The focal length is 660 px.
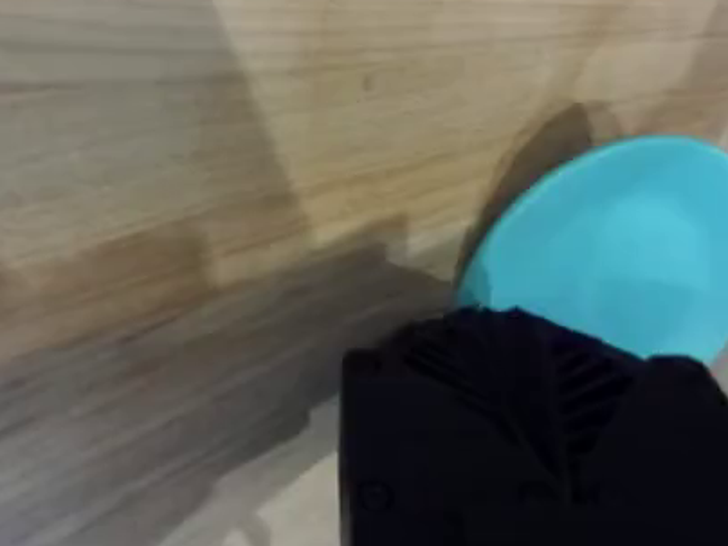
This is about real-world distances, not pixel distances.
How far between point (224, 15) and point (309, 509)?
14.1 centimetres

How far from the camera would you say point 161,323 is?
0.130 metres

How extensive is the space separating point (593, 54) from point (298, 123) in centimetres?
11.8

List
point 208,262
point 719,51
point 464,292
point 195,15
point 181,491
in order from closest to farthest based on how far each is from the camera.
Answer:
1. point 195,15
2. point 208,262
3. point 181,491
4. point 464,292
5. point 719,51

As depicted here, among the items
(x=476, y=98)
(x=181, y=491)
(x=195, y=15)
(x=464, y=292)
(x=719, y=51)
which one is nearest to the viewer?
(x=195, y=15)

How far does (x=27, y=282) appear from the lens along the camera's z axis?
4.18 inches

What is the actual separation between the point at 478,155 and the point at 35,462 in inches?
5.24

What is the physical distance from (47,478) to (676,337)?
0.193 metres

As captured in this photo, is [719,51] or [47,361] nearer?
[47,361]

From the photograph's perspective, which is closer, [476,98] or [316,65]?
[316,65]

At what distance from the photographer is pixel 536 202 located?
0.198m

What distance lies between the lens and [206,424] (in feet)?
0.490

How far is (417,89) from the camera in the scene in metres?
0.157

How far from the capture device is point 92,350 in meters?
0.120

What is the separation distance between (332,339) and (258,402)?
1.00 inches

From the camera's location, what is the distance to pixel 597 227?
0.203 meters

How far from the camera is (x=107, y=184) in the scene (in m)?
0.110

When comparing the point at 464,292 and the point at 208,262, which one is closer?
the point at 208,262

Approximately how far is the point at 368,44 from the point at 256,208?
4.2 cm

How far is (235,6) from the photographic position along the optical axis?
0.114m

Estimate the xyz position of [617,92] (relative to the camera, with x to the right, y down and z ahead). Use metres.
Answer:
(0.086, -0.061, 0.229)

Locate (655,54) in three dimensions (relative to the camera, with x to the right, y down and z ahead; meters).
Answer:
(0.102, -0.077, 0.239)

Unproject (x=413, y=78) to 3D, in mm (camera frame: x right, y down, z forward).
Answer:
(11, -45, 154)
